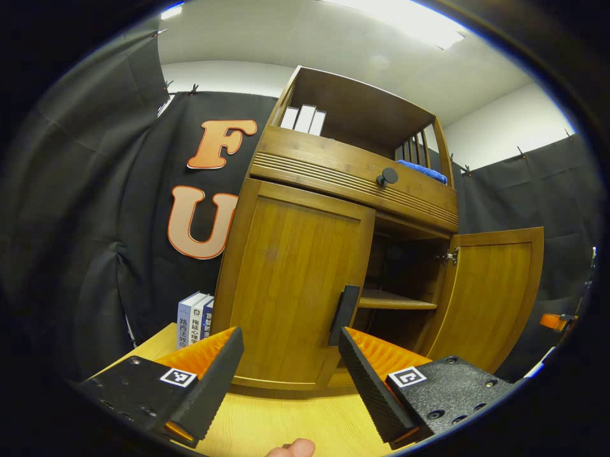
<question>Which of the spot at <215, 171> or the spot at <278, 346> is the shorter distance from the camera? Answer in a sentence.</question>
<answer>Between the spot at <215, 171> and the spot at <278, 346>, the one closer to the camera is the spot at <278, 346>.</answer>
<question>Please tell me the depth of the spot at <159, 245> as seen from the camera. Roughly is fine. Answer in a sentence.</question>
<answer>The distance between the lens and the spot at <159, 245> is 0.69 meters.</answer>
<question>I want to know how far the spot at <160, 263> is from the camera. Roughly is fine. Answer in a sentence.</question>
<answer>The spot at <160, 263> appears at a camera distance of 0.69 meters.</answer>
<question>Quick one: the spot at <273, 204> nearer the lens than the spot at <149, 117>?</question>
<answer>yes</answer>
